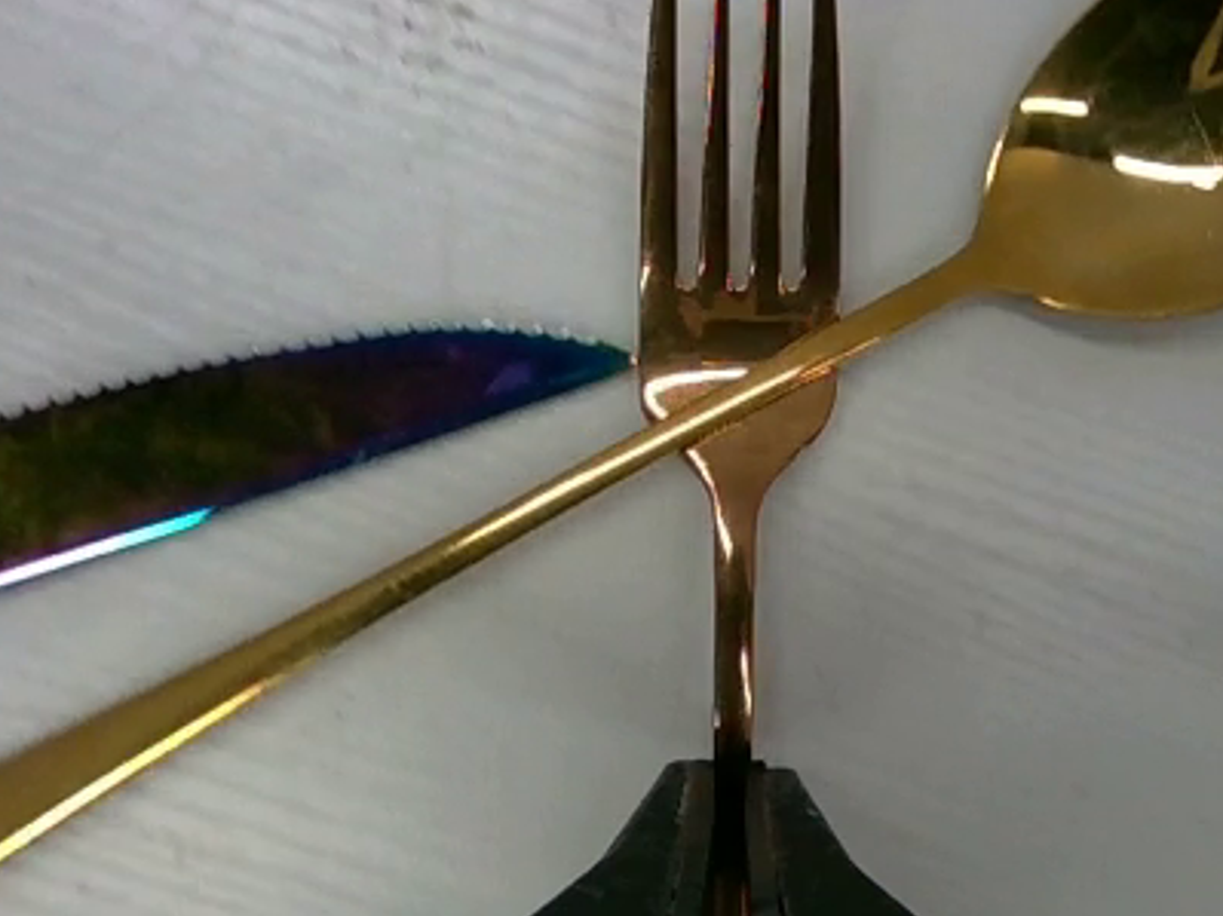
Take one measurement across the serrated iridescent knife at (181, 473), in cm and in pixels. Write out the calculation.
Actual size ≈ 1.8 cm
Edge pixels: (151, 377), (198, 526)
Apparent size = sqrt((198 - 151)^2 + (526 - 377)^2) = 156 px
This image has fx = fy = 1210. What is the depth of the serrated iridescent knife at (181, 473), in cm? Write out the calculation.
Distance from the camera = focal length * actual size / apparent size = 1210 * 1.8 / 156 = 14.0 cm
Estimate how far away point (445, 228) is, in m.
0.142
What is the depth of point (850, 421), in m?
0.152
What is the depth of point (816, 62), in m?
0.139
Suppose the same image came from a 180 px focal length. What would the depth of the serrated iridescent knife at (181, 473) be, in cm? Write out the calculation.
Distance from the camera = focal length * actual size / apparent size = 180 * 1.8 / 156 = 2.1 cm
